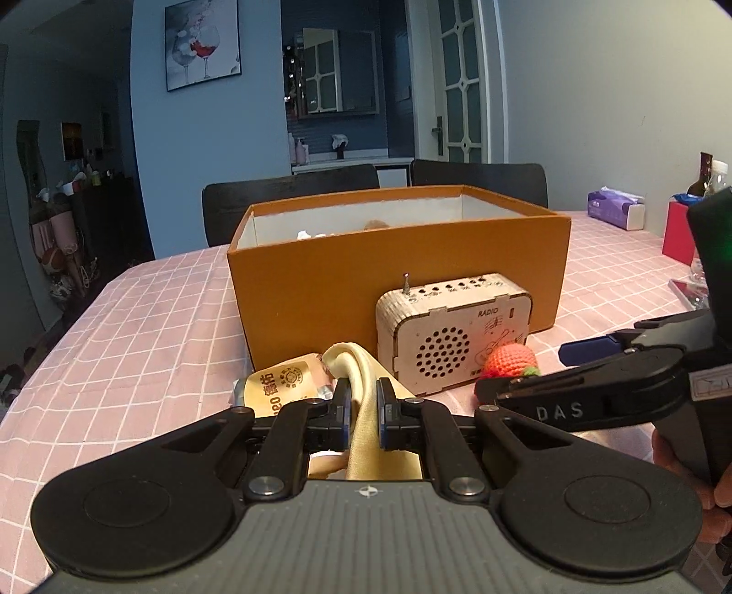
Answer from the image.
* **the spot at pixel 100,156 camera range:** 2538 millimeters
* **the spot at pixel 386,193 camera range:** 429 millimeters
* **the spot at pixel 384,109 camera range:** 2295 millimeters
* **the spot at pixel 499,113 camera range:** 1166 millimeters
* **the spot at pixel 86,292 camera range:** 2051 millimeters
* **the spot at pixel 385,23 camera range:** 1861 millimeters
